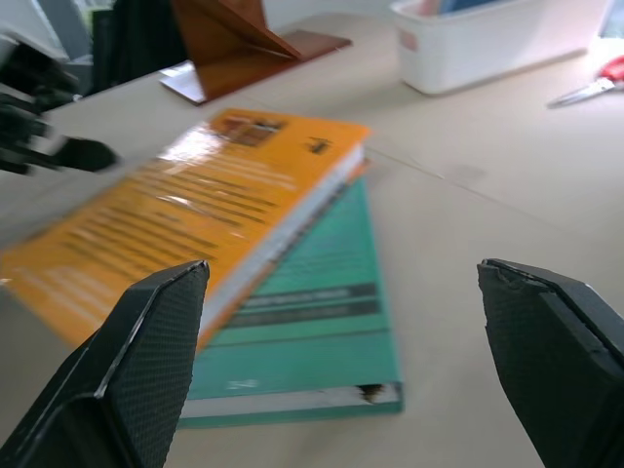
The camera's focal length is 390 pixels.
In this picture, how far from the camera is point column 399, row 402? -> Looks like 18.0 centimeters.
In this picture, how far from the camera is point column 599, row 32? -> Looks like 42.0 centimeters.
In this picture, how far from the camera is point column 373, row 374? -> Looks like 17.2 centimeters.
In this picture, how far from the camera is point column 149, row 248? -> Looks like 23.1 centimeters.
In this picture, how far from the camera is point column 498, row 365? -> Looks like 8.8 centimeters.
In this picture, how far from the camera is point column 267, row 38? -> Looks like 57.3 centimeters.
